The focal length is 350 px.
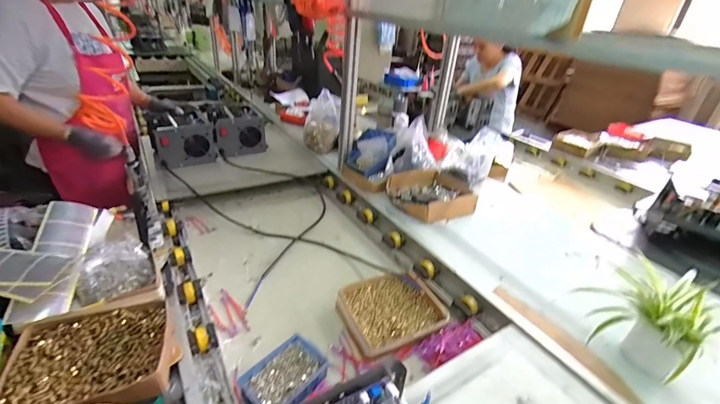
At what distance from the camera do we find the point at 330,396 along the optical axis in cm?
40.2

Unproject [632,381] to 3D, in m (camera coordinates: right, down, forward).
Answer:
(0.501, 0.331, 0.645)

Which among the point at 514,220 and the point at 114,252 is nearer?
the point at 114,252

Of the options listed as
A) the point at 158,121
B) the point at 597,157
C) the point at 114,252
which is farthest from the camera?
the point at 597,157

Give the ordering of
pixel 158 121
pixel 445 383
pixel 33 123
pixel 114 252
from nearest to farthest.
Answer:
pixel 445 383 → pixel 114 252 → pixel 33 123 → pixel 158 121

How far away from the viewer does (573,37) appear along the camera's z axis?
561 millimetres

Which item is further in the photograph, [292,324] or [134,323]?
[292,324]

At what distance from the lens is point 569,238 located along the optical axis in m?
1.078

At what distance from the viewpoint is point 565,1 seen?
0.551m

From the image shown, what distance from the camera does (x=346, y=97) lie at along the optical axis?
48.83 inches

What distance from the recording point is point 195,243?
1.061 m

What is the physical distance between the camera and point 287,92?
2068 millimetres

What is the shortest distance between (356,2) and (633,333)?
42.52 inches

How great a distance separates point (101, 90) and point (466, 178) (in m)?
1.293

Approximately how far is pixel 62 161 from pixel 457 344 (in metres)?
1.517

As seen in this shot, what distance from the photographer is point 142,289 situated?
690 millimetres

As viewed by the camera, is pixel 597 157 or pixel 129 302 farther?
pixel 597 157

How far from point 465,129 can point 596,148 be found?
64.9cm

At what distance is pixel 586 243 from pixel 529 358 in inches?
21.71

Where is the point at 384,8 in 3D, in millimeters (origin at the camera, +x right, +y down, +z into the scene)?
(63, -491, 887)

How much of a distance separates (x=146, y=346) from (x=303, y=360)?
278mm

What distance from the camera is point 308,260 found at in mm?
1009

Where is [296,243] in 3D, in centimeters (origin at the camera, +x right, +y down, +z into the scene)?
(-19.5, 12.7, 107.2)
